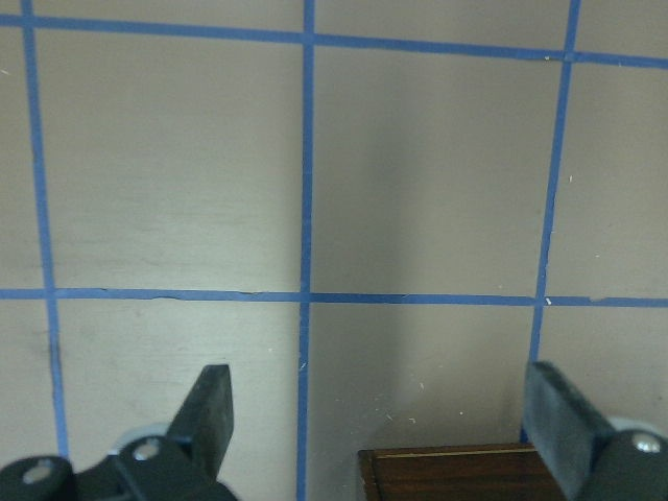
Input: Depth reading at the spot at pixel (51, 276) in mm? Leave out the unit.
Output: 453
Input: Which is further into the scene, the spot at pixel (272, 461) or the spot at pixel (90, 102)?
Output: spot at pixel (272, 461)
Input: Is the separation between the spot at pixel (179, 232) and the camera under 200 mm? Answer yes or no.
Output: No.
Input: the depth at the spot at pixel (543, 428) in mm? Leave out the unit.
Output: 129
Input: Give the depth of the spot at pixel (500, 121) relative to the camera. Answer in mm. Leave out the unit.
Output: 462
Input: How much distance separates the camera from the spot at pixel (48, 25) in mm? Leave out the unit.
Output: 415
